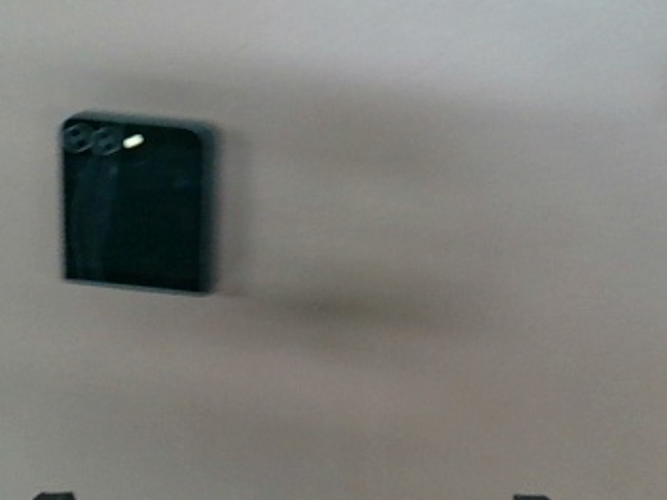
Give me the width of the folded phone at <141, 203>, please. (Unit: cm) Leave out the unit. 7.3
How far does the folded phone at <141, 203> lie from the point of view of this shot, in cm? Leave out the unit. 34.2
